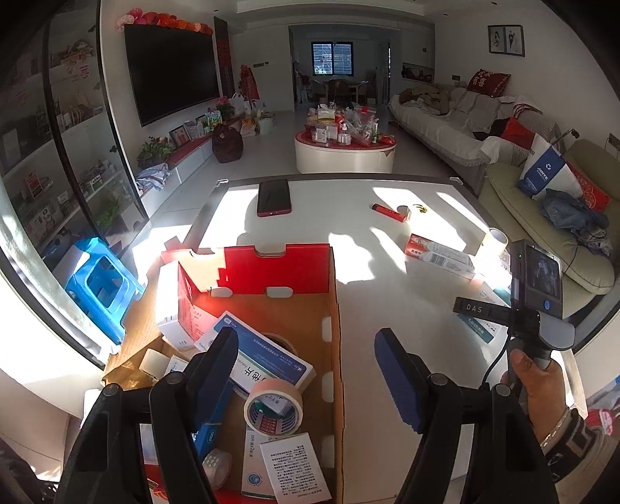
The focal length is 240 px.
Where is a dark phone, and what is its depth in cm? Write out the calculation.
Position in the image: (273, 197)
Edge pixels: (257, 200), (290, 195)
Apparent span = sqrt((290 - 257)^2 + (200 - 195)^2) = 33 px
Actual span ≈ 7.8 cm
Depth = focal length * actual span / apparent span = 240 * 7.8 / 33 = 56.7 cm
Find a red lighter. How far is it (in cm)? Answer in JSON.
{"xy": [390, 212], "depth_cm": 47.6}
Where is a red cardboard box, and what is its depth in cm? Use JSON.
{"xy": [295, 268], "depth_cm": 30.8}
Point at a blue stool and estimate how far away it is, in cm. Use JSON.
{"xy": [103, 285], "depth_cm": 96.7}
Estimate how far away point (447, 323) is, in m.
0.296
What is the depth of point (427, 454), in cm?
4.3
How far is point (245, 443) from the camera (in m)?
0.187
